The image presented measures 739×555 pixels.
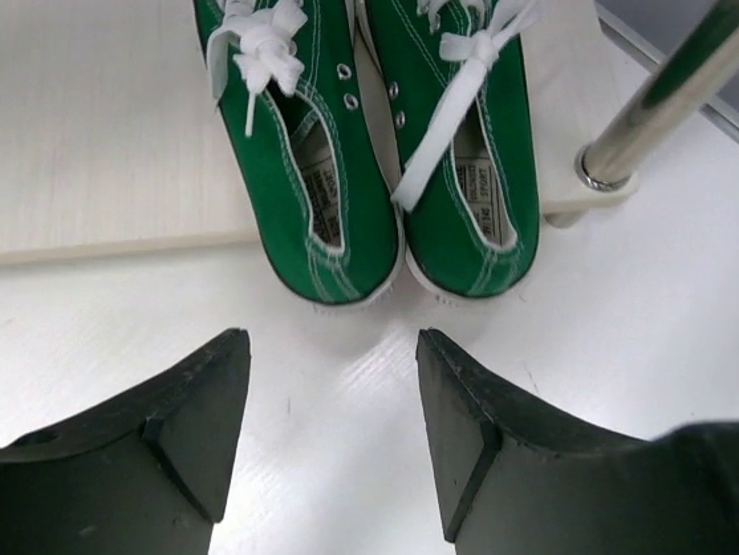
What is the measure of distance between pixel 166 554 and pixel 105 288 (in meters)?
0.285

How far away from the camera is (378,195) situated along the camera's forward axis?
0.227 meters

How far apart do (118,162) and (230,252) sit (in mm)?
88

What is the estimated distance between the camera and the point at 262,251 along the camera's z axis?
0.341 m

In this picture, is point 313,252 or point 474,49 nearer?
point 313,252

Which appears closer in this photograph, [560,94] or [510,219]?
[510,219]

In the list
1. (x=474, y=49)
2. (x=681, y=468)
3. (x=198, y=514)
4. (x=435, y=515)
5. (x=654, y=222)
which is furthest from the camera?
(x=654, y=222)

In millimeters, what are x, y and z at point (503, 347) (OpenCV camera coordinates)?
(84, 44, 327)

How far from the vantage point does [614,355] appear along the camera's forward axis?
32.7 centimetres

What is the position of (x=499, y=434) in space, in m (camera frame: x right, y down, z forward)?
(0.019, 0.023, 0.075)

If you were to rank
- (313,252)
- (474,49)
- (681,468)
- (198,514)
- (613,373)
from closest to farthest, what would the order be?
1. (681,468)
2. (198,514)
3. (313,252)
4. (474,49)
5. (613,373)

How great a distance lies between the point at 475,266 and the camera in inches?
8.47

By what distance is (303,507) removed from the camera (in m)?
0.299

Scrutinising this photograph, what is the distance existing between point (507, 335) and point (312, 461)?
0.468 feet

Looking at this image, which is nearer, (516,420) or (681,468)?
(681,468)

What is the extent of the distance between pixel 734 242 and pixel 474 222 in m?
0.247

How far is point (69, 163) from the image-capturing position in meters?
0.285

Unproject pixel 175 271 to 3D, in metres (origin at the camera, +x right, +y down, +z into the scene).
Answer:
(-0.127, -0.004, 0.336)

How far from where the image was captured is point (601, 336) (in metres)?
0.330

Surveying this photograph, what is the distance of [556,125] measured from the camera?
299 millimetres

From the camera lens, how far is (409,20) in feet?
0.803

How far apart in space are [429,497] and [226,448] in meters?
0.210

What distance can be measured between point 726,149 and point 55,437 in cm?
43.5
